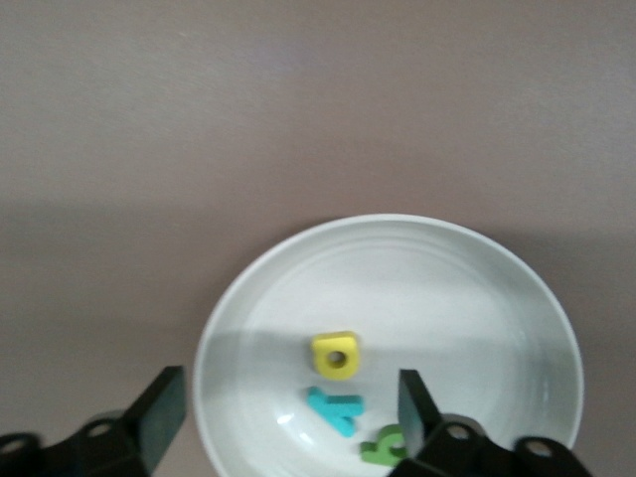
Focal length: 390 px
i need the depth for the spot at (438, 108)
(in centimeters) ~19.3cm
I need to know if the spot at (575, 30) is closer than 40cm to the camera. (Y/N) Y
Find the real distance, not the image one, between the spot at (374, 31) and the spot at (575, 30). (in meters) ~0.096m
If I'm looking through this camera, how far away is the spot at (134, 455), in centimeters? ~9.4cm
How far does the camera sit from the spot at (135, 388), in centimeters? ~23.4cm
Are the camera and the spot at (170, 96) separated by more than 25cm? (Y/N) N
